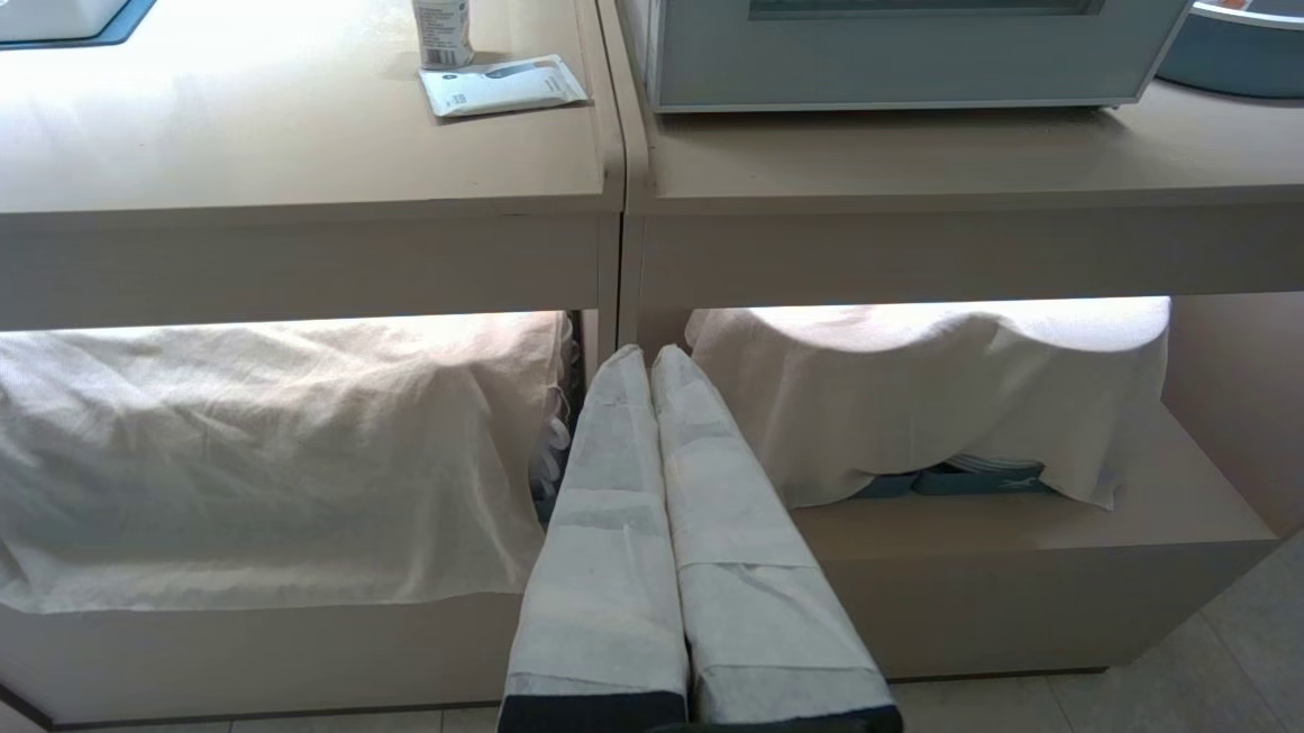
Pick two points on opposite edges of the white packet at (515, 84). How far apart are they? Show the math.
Physical span ≈ 12.0 cm
Edges: (428, 95), (575, 78)
Span in pixels = √((575 - 428)² + (95 - 78)²) = 148 px
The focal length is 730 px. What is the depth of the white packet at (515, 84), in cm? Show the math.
Depth = focal length × physical span / span in pixels = 730 × 12.0 / 148 = 59.2 cm
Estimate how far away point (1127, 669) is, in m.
1.181
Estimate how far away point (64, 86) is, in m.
0.604
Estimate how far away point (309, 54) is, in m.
0.653
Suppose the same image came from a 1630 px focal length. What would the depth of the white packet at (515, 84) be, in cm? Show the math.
Depth = focal length × physical span / span in pixels = 1630 × 12.0 / 148 = 132.2 cm
